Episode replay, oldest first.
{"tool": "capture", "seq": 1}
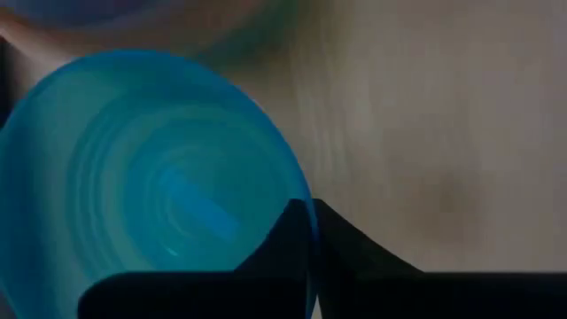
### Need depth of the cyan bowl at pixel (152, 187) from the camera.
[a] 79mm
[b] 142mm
b

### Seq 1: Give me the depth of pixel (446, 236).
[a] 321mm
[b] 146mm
b

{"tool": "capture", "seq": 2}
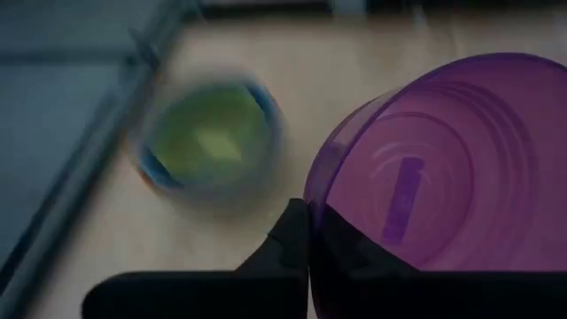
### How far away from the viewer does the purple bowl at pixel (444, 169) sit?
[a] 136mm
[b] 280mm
a

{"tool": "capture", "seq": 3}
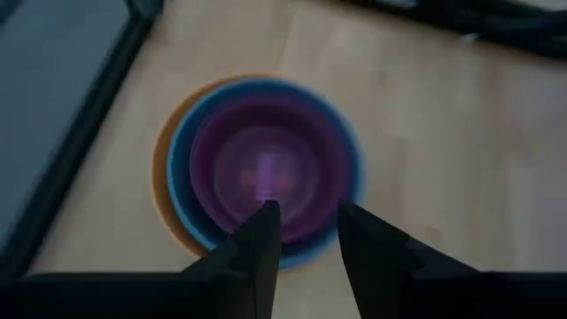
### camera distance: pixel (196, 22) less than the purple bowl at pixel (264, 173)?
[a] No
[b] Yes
a

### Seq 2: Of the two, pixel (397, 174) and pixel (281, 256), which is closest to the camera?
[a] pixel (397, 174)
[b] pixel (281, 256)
b

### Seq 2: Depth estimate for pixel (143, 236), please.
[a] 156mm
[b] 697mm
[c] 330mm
c

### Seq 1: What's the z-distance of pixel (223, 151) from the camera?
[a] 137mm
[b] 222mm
a

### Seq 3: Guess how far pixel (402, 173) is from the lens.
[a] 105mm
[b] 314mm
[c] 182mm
b

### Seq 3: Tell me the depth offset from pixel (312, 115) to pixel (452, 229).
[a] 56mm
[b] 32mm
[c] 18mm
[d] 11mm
a

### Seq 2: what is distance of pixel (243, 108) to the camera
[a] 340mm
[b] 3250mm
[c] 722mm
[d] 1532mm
a

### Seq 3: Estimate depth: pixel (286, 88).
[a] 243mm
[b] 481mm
a

